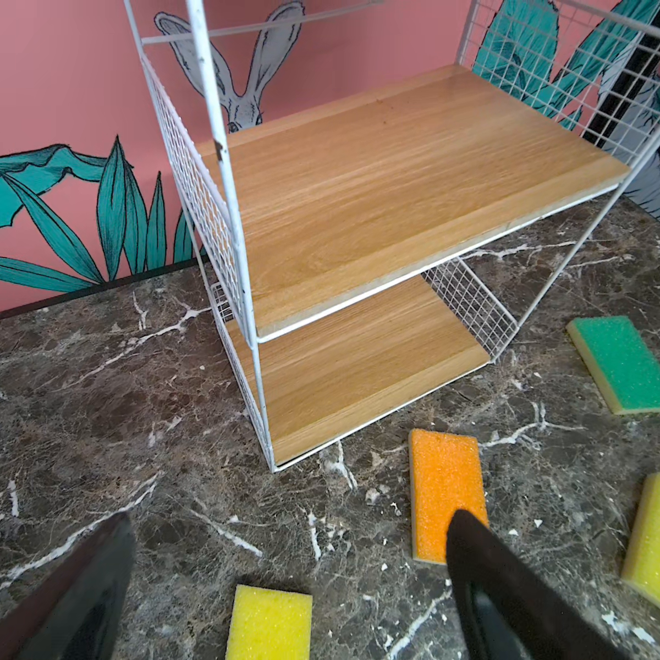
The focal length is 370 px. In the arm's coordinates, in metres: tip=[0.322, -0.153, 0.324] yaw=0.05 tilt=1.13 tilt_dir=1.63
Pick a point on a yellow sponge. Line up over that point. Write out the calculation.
Yellow sponge: pixel (268, 622)
Where the gripper would land: (292, 603)
Gap right in the picture ~ -0.020 m
Gap up in the picture ~ -0.013 m
Picture right, in the arm's axes = (cos(yaw), sin(yaw)) = (cos(0.05), sin(0.05)) = (0.999, 0.050)
Picture up, in the arm's axes = (-sin(yaw), cos(yaw)) = (-0.050, 0.999)
Move = gap right * picture right + gap up * picture up = -0.020 * (0.999, 0.050) + (-0.013) * (-0.050, 0.999) = (-0.019, -0.014) m
Target = tip + move = (0.322, -0.153) + (-0.019, -0.014) = (0.303, -0.167) m
Length of the move = sqrt((-0.019)**2 + (-0.014)**2) = 0.024 m
Lined up to begin with (within 0.02 m)? 0.024 >= 0.02, so no
